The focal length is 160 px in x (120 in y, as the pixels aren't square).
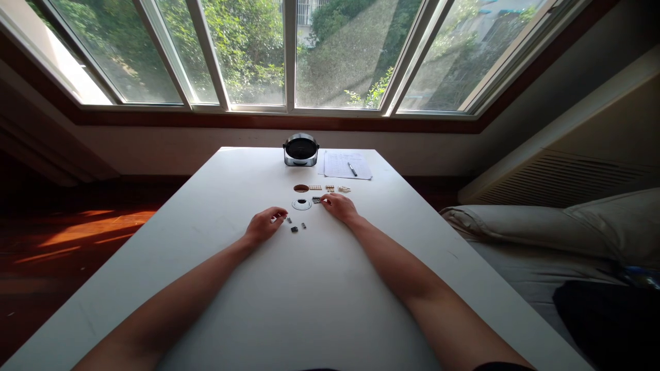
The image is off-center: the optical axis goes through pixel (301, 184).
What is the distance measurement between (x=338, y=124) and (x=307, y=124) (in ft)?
0.995

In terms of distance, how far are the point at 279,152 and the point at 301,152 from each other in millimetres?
245

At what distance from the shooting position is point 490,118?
4.345ft

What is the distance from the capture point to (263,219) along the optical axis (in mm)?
408

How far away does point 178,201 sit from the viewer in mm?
563

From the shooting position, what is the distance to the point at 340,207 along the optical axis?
47.5cm

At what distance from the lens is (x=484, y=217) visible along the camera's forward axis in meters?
0.867

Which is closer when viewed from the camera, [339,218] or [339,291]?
[339,291]

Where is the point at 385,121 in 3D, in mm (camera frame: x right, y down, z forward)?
(751, -746, 1435)

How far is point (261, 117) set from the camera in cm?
131.8

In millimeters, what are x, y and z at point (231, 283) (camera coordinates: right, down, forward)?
(-149, 277, 340)

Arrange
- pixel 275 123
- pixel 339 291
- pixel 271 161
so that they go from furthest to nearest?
pixel 275 123 → pixel 271 161 → pixel 339 291

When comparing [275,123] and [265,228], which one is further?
[275,123]

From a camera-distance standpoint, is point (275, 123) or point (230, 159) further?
point (275, 123)

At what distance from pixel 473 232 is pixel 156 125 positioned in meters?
2.409

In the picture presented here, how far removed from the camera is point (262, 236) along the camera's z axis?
39.6 centimetres

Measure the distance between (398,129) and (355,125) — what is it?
44.9cm

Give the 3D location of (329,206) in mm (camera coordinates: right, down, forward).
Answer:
(90, 94, 517)

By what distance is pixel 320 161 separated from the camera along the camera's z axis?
81.9cm

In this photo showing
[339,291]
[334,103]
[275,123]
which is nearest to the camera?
[339,291]

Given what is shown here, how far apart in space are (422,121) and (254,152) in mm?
1461

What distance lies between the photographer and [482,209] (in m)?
0.883

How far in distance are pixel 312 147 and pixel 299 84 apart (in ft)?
2.507
